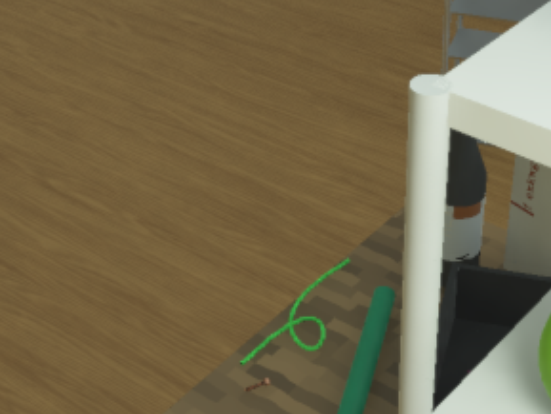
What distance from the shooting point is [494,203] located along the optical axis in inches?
110.71

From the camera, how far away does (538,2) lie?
2.862 meters

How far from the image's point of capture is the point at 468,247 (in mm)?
1175

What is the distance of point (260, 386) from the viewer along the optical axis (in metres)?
1.101

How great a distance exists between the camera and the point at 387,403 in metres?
1.071

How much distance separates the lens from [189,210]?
9.338 feet

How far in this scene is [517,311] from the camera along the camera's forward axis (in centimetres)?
113.2
